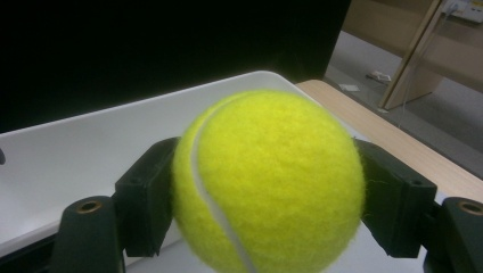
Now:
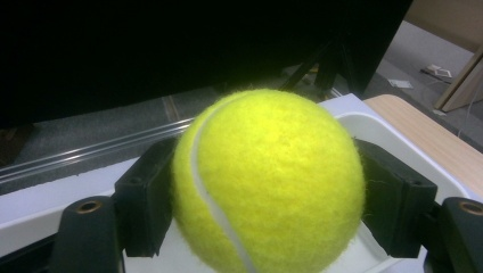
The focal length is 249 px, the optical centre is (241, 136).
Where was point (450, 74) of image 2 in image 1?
[390, 78]
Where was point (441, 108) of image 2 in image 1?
[384, 107]
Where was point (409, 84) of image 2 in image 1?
[357, 88]
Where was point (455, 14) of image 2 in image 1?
[383, 26]
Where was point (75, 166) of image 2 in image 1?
hidden
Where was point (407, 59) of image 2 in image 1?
[354, 67]
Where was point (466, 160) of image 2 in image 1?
[367, 122]
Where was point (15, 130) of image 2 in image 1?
out of view
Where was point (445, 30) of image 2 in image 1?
[378, 39]
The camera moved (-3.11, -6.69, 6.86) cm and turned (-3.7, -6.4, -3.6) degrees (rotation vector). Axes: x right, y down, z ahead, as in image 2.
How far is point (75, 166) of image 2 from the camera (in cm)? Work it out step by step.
In image 1: hidden, so can't triangulate
Depth by eye ≈ 102.8 cm
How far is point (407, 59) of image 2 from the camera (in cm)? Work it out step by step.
In image 1: (354, 67)
Lens distortion: small
Corrected for the turn = (354, 67) rotated by (3.7, 6.4, 3.6) degrees = (397, 53)
Parallax in x = 397 - 407 = -10 px
Pixels from centre = 397 - 241 = 156 px
Depth = (focal length × move right - pixels from centre × move ahead) / parallax = (249 × (-3.11) - 156 × 6.86) / (-10) = (-774.39 - 1070.16) / (-10) = -1844.55 / (-10) = 184.5 cm
